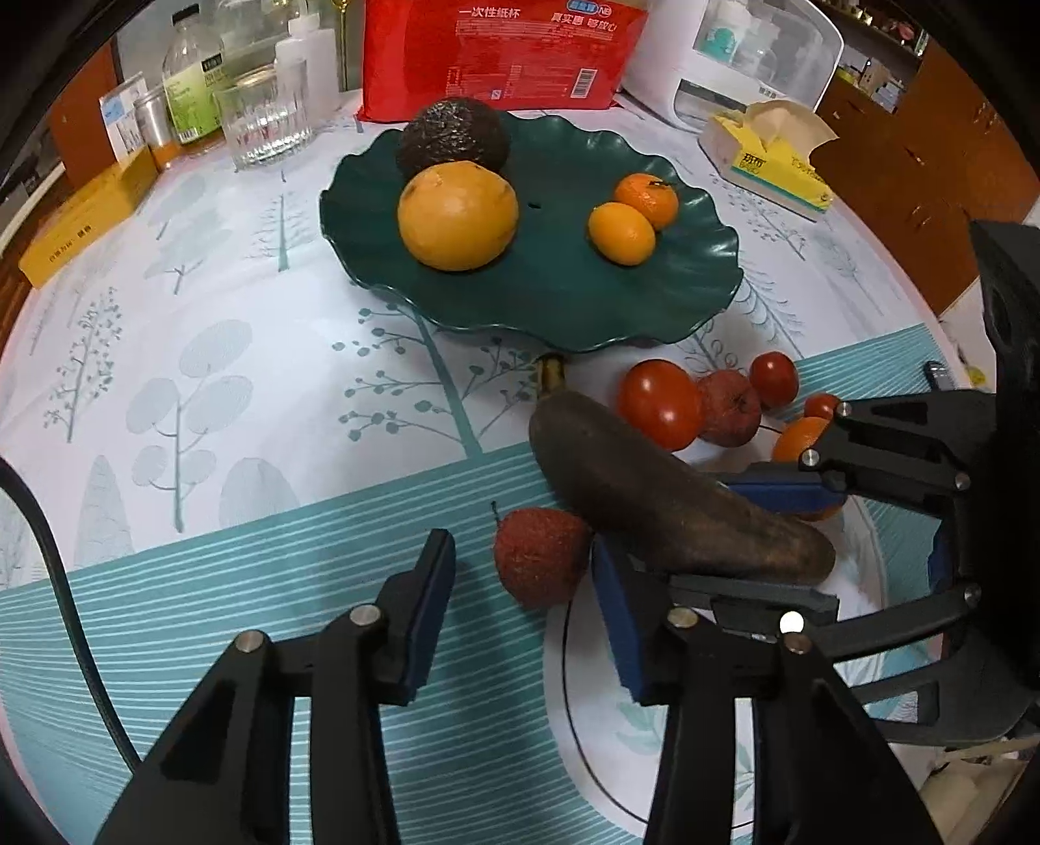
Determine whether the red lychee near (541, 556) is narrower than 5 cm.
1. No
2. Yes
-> 2
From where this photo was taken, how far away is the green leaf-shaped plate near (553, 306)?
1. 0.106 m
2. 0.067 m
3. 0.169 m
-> 3
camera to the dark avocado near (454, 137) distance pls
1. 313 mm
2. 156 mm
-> 2
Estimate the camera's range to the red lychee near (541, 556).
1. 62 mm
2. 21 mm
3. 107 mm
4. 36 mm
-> 3
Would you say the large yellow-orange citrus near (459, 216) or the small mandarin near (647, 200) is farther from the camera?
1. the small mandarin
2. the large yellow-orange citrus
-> 1
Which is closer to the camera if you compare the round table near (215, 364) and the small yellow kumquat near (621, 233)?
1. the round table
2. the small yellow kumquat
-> 1
